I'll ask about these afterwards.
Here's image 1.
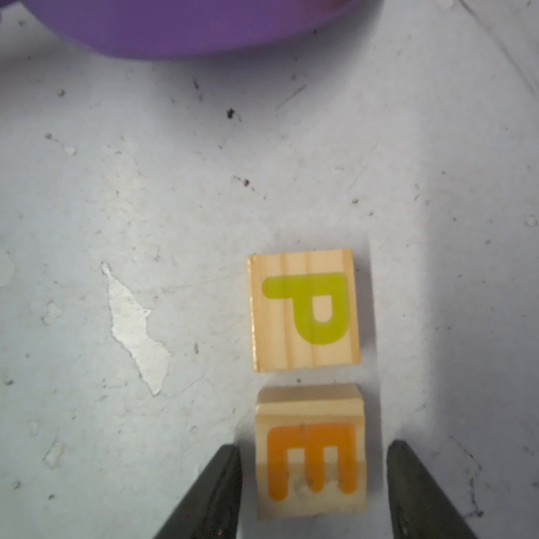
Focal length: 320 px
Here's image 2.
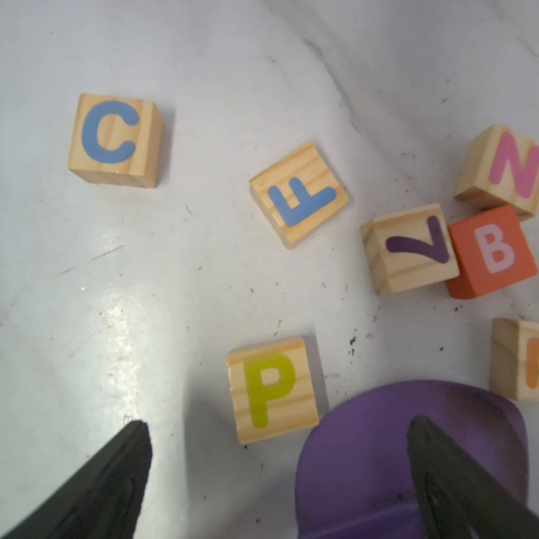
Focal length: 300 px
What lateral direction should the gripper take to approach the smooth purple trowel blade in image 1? Left
